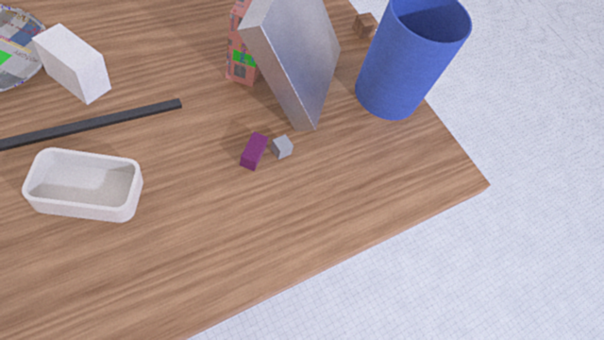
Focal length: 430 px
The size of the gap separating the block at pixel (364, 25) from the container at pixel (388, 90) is 71 millimetres.
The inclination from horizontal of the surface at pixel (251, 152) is 0 deg.
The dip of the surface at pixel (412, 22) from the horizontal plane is 89 deg.
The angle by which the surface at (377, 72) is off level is 88 deg.
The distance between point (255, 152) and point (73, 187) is 227 millimetres.
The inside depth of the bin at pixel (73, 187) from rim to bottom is 28 millimetres.
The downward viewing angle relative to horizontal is 58 deg.
